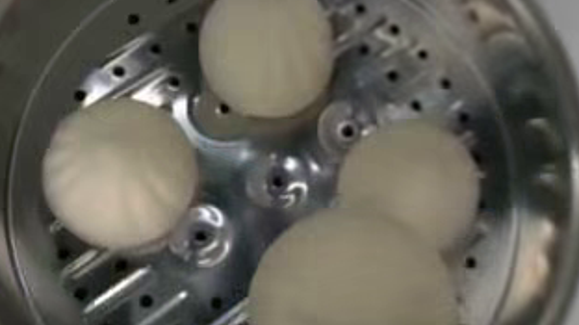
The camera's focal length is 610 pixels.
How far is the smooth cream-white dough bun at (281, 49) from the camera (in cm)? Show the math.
Real span: about 7.2 cm
Edge pixels: (199, 49), (333, 49)
Span in the image = 333 - 199 = 134 px
Distance = focal length * real span / span in the image = 610 * 7.2 / 134 = 32.8 cm
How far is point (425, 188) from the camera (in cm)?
30.2
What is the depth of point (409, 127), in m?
0.320
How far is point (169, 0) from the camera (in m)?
0.357
